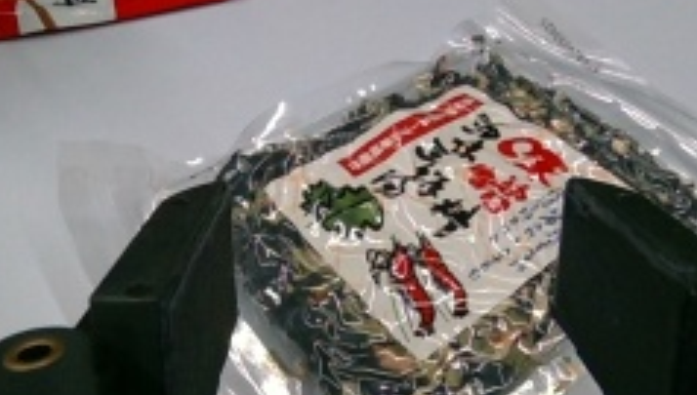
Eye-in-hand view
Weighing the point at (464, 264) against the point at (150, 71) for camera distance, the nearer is the point at (464, 264).
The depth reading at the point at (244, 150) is 28.3 cm.
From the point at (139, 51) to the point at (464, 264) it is 24.1 cm.
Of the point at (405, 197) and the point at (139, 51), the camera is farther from the point at (139, 51).
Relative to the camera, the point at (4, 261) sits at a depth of 27.1 cm.
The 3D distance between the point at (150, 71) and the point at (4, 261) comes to 13.7 cm.
